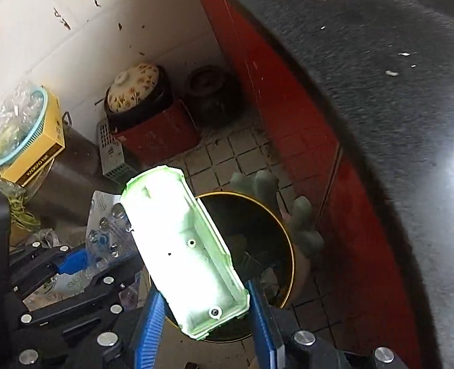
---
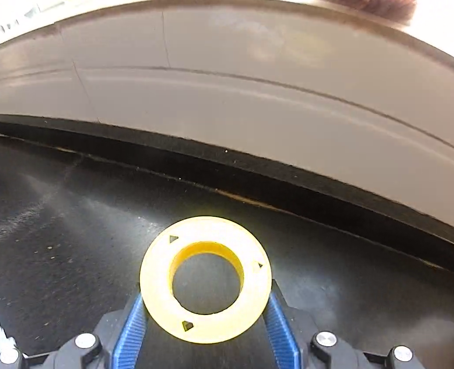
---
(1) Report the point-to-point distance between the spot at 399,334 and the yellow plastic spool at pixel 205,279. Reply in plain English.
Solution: Straight-line distance, the spot at 399,334 to the yellow plastic spool at pixel 205,279: 17.2cm.
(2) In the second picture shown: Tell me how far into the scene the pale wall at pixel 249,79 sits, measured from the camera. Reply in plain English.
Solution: From where the picture was taken, the pale wall at pixel 249,79 is about 17.3cm away.
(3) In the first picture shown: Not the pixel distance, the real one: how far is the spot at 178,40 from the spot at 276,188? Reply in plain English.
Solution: A string stretched from the spot at 178,40 to the spot at 276,188 would measure 72.4cm.
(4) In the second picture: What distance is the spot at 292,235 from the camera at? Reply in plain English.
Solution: The spot at 292,235 lies at roughly 22.5cm from the camera.
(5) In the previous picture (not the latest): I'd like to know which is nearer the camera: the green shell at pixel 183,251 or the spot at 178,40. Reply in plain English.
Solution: Of the green shell at pixel 183,251 and the spot at 178,40, the lower depth value goes to the green shell at pixel 183,251.
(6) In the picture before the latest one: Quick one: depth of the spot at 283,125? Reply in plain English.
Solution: The camera sees the spot at 283,125 at a depth of 55.0cm.
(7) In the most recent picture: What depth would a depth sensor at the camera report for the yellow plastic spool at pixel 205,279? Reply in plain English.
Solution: The camera is separated from the yellow plastic spool at pixel 205,279 by 20.3cm.
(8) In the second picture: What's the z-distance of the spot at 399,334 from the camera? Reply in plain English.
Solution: The camera depth at the spot at 399,334 is 16.3cm.
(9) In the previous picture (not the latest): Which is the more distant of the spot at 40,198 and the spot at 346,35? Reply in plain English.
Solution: Of the spot at 40,198 and the spot at 346,35, the one farther from the camera is the spot at 40,198.
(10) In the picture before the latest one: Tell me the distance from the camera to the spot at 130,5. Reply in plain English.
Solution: Relative to the camera, the spot at 130,5 sits at a depth of 71.1cm.
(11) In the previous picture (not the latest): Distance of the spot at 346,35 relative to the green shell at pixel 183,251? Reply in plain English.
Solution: The distance separating the green shell at pixel 183,251 and the spot at 346,35 is roughly 20.1cm.
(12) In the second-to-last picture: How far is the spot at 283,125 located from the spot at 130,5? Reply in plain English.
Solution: The estimated distance from the spot at 130,5 to the spot at 283,125 is 65.6cm.
